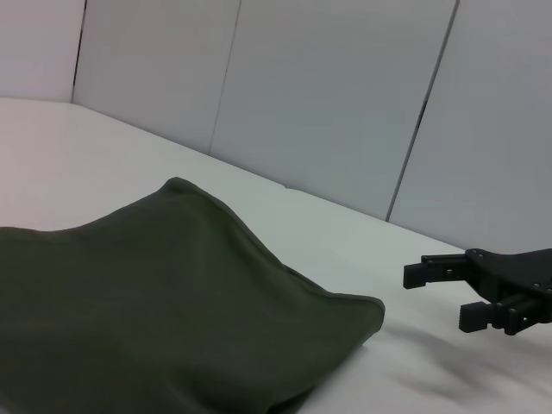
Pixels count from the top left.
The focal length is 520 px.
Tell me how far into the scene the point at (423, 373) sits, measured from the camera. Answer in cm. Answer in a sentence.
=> The point at (423, 373) is at a depth of 41.0 cm.
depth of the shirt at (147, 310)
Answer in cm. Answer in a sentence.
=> Seen from the camera, the shirt at (147, 310) lies at a depth of 39.2 cm.
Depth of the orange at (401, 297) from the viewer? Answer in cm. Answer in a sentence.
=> I can't answer that: there isn't an orange in the photo.
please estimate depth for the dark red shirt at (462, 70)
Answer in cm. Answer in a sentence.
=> The camera can't see the dark red shirt from here.
